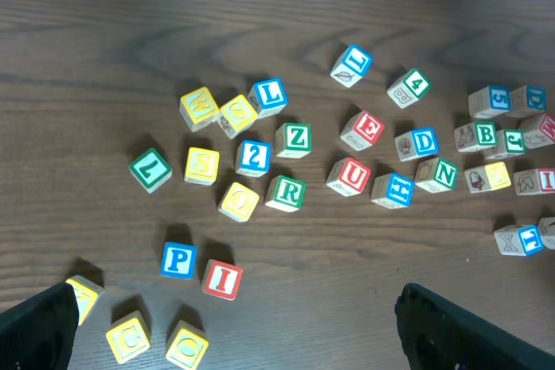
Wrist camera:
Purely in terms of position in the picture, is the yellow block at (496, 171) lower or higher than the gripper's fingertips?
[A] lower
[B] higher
B
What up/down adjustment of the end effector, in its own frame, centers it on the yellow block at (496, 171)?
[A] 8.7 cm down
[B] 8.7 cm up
A
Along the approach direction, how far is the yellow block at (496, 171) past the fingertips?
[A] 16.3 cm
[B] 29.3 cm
B
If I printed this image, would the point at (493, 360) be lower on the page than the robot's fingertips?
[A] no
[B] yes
B
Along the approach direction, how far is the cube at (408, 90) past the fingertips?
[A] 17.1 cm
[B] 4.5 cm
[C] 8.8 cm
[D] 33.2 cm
D
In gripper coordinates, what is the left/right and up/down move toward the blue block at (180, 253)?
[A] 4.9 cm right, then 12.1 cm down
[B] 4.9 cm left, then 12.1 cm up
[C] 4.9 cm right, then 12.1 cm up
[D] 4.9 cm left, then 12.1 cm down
D
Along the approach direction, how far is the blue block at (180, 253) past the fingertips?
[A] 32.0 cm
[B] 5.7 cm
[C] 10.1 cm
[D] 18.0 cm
D
